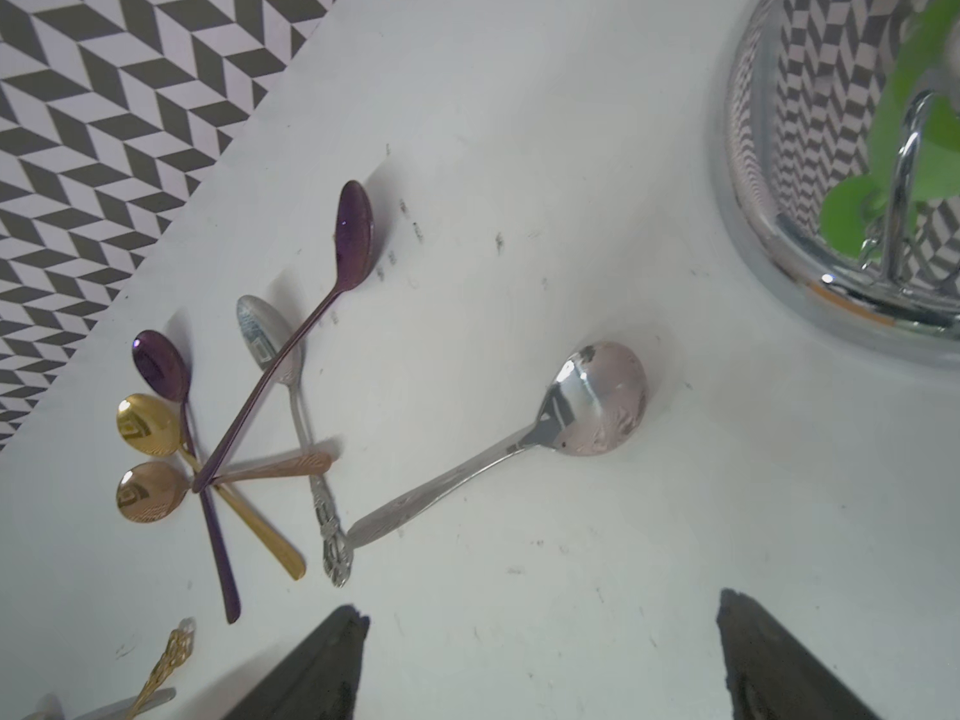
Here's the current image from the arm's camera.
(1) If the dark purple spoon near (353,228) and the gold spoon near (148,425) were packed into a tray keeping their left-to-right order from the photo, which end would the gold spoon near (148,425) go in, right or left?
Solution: left
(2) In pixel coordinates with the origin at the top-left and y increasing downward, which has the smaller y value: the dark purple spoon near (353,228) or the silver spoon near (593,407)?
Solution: the dark purple spoon
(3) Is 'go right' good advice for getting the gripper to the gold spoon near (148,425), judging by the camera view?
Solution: no
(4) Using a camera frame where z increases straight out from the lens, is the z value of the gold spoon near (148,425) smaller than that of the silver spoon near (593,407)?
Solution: no
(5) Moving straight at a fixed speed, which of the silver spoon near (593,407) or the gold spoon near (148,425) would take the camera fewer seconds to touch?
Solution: the silver spoon
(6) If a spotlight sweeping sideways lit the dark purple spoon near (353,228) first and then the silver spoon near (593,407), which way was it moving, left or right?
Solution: right
